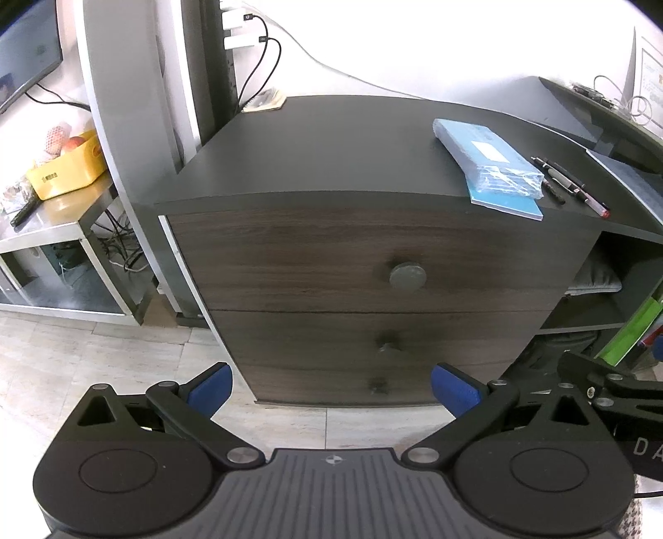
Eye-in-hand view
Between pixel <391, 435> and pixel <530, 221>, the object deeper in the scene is pixel <391, 435>.
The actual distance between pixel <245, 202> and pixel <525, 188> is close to 315 mm.
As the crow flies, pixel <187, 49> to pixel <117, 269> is 722 mm.
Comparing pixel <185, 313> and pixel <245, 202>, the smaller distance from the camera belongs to pixel <245, 202>.
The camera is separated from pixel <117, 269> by 823 mm.
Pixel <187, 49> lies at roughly 392 mm from the camera.
